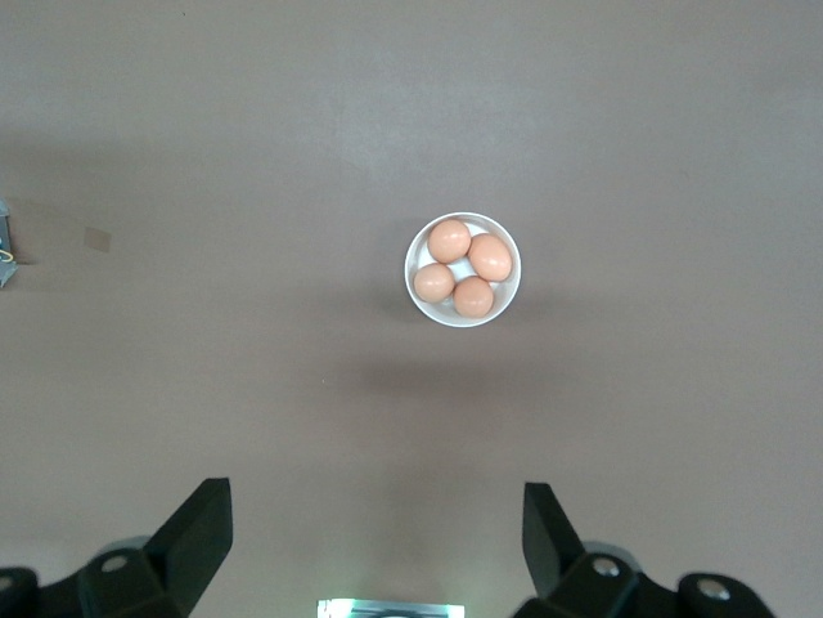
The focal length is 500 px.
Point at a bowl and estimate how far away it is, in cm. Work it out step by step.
Pixel: (441, 312)
Edge pixels: (405, 269), (520, 269)
Apparent size = 520 - 405 = 115 px
Actual size ≈ 12.3 cm
Distance = focal length × actual size / apparent size = 500 × 12.3 / 115 = 53.5 cm
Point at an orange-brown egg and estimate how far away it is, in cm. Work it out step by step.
Pixel: (472, 292)
Edge pixels: (473, 277), (473, 317)
Apparent size = 317 - 277 = 40 px
Actual size ≈ 4.2 cm
Distance = focal length × actual size / apparent size = 500 × 4.2 / 40 = 52.5 cm
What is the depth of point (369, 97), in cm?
52.6
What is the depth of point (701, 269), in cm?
55.9
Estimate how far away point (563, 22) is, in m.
0.504
